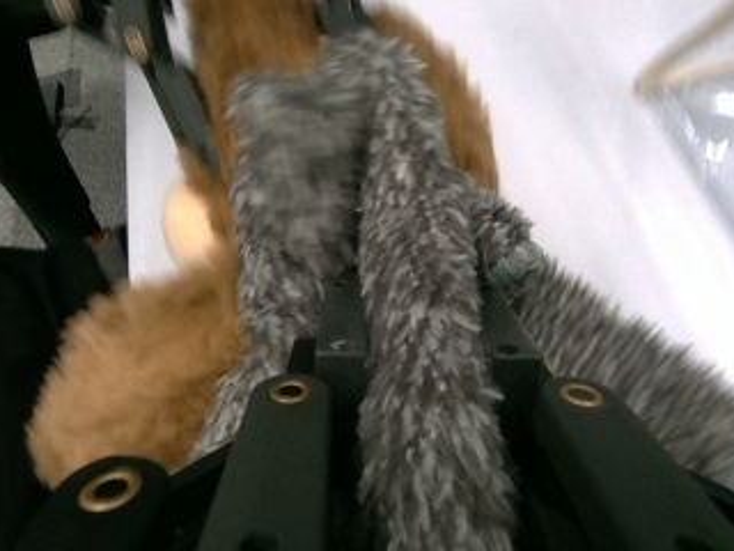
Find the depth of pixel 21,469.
approximately 26.2 cm
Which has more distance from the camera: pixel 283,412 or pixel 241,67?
pixel 241,67
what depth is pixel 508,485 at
approximately 6.6 cm
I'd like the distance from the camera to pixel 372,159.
approximately 11.0 cm
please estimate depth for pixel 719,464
approximately 8.9 cm
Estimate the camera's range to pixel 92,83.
approximately 132.0 cm
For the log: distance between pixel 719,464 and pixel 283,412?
approximately 7.8 cm
